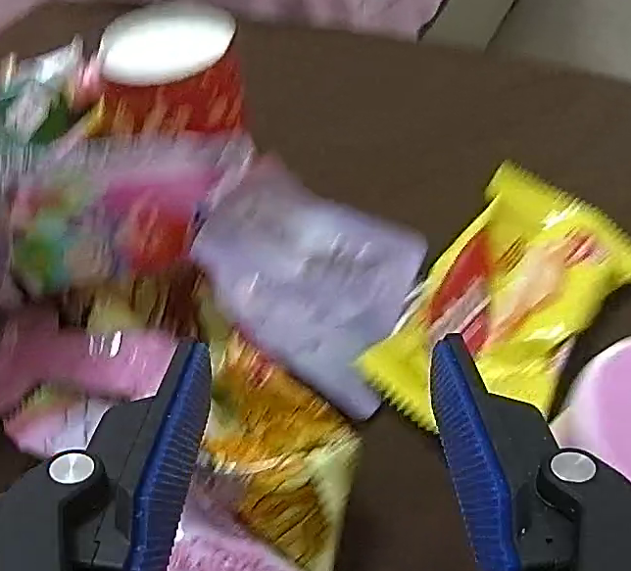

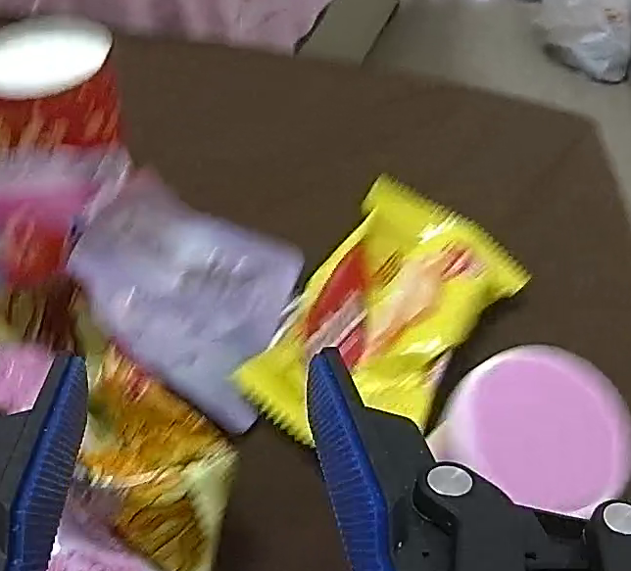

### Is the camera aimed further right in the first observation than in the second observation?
no

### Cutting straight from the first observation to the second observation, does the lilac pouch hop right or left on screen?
left

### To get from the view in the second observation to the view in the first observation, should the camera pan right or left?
left

